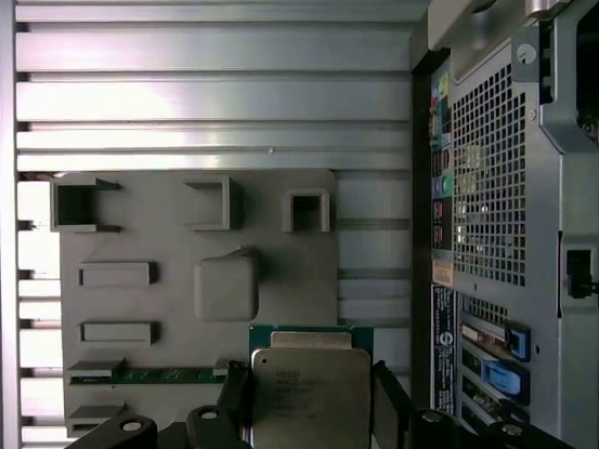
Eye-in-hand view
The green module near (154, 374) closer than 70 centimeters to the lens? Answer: yes
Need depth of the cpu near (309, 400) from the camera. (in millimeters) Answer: About 149 millimeters.
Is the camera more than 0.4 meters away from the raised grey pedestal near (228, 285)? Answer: no
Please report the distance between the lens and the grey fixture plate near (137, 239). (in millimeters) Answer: 331 millimeters or so.
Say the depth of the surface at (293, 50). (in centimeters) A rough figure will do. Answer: About 34 centimeters from the camera.
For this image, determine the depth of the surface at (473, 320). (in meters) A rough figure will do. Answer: 0.30 meters from the camera.
